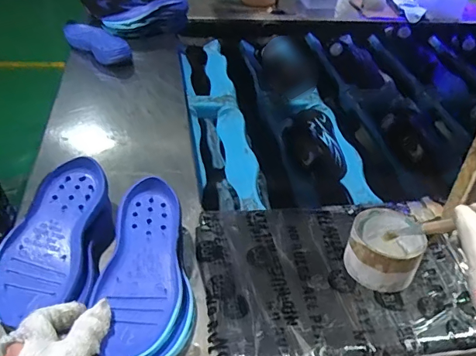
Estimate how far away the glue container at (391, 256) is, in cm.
53.4
